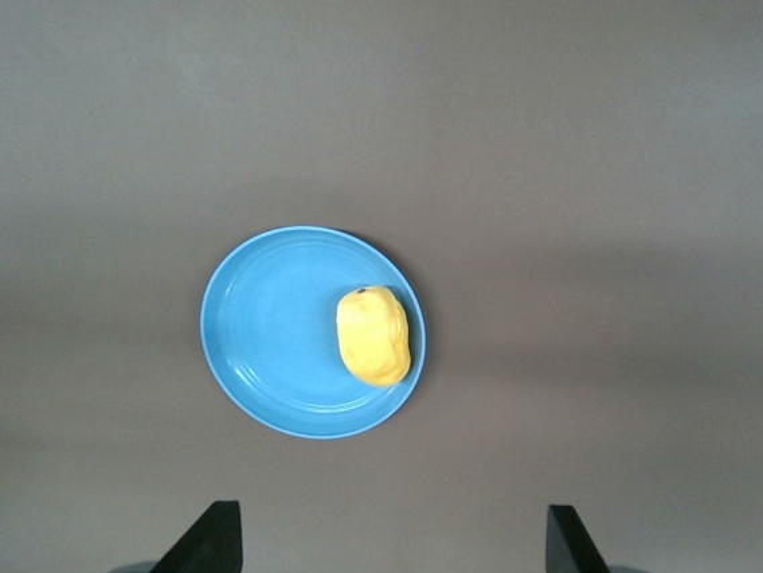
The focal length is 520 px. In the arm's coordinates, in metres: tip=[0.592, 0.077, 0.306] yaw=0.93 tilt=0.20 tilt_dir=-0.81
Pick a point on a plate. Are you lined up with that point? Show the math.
Plate: at (262, 330)
Going straight down, the gripper lands at: (429, 286)
Error right in the image ≈ -0.151 m
Error up in the image ≈ -0.040 m
Image right, in the arm's axes = (cos(yaw), sin(yaw)) = (cos(0.93), sin(0.93)) = (0.598, 0.802)
Image up, in the arm's axes = (-sin(yaw), cos(yaw)) = (-0.802, 0.598)
Move = error right · image right + error up · image up = -0.151 · (0.598, 0.802) + (-0.040) · (-0.802, 0.598) = (-0.058, -0.145) m
New position = tip + move = (0.592, 0.077) + (-0.058, -0.145) = (0.534, -0.068) m
Length of the move = √((-0.058)² + (-0.145)²) = 0.156 m
Lined up (within 0.02 m)? 0.156 ≥ 0.02, so no
